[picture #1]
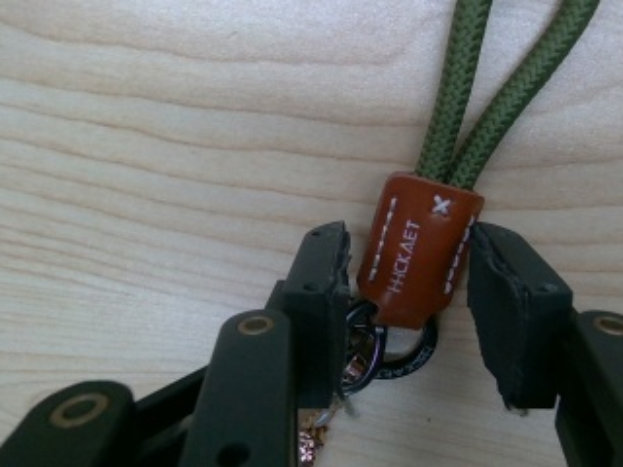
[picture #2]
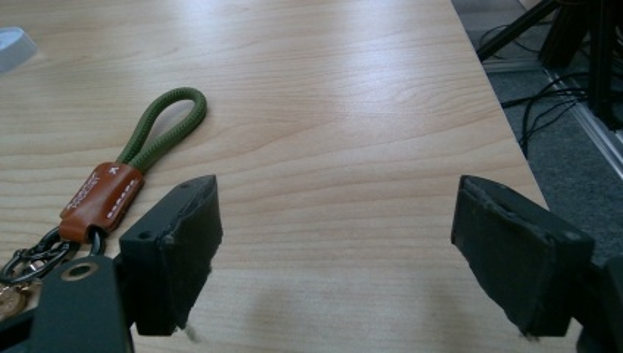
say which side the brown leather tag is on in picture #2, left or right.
left
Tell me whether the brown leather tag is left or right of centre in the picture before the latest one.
right
